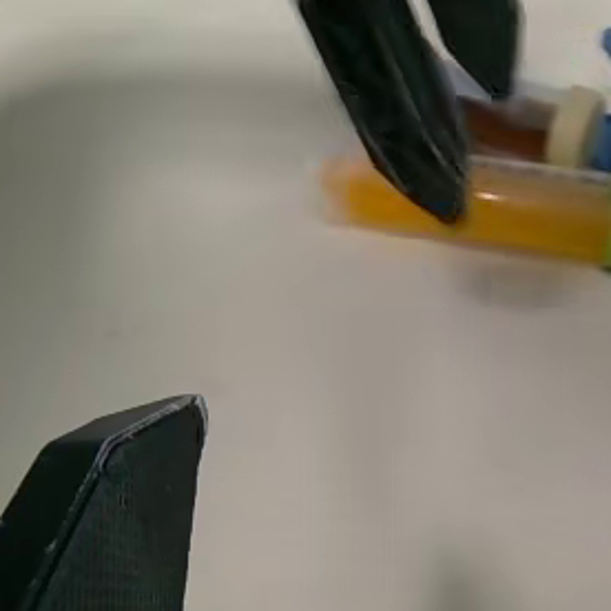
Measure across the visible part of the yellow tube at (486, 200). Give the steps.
True size ≈ 2.8 cm
Edges: (483, 244), (490, 160)
Apparent size = √((490 - 483)² + (244 - 160)²) = 84 px
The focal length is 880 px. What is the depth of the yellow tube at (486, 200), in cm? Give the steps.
Distance from the camera = focal length × true size / apparent size = 880 × 2.8 / 84 = 29.3 cm
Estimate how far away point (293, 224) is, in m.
0.300
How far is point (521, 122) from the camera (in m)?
0.333
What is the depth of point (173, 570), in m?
0.090
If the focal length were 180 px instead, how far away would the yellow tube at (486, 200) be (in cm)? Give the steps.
Distance from the camera = focal length × true size / apparent size = 180 × 2.8 / 84 = 6.0 cm
